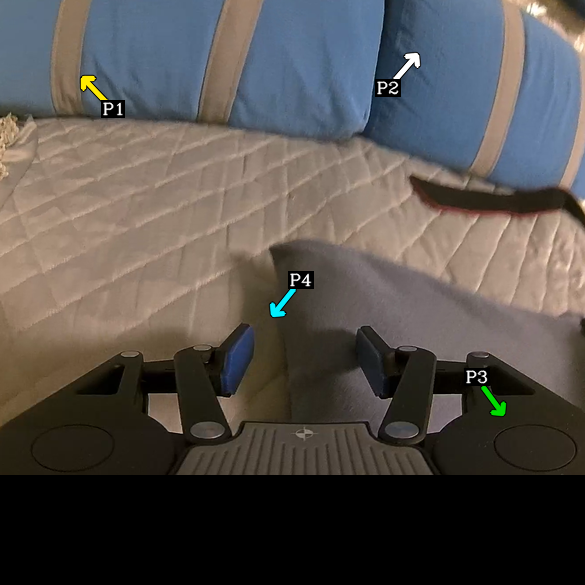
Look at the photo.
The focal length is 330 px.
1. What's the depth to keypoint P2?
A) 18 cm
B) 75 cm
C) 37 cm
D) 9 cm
C)
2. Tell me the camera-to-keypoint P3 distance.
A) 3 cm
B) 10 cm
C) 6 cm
C)
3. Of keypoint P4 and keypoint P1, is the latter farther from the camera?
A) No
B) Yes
B)
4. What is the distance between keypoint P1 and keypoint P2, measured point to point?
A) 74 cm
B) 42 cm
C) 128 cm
B)
